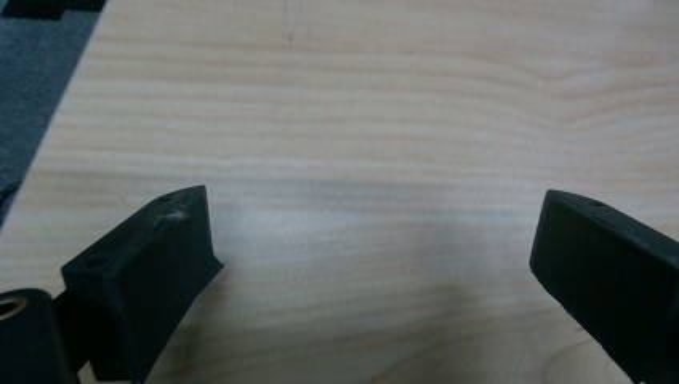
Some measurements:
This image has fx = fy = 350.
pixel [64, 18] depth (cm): 113.6
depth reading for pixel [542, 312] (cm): 10.8
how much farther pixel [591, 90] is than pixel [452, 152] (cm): 2.6
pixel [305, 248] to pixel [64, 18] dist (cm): 148.3
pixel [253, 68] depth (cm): 14.6
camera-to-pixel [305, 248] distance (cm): 11.1
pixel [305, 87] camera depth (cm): 14.4
